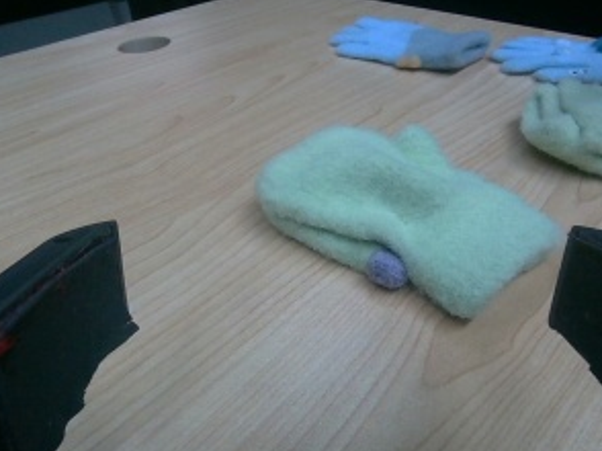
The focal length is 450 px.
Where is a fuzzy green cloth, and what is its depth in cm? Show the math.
Position in the image: (365, 191)
Endpoints: (290, 150), (527, 268)
Span in the image = √((527 − 290)² + (268 − 150)²) = 265 px
Actual span ≈ 10.6 cm
Distance from the camera = focal length × actual span / span in the image = 450 × 10.6 / 265 = 18.0 cm
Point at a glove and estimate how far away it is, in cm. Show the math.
Position in the image: (398, 44)
Endpoints: (335, 36), (483, 54)
Span in the image = √((483 − 335)² + (54 − 36)²) = 149 px
Actual span ≈ 12.5 cm
Distance from the camera = focal length × actual span / span in the image = 450 × 12.5 / 149 = 37.8 cm
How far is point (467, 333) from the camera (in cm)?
15.3
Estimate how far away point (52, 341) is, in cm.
6.9
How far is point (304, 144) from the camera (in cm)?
20.4
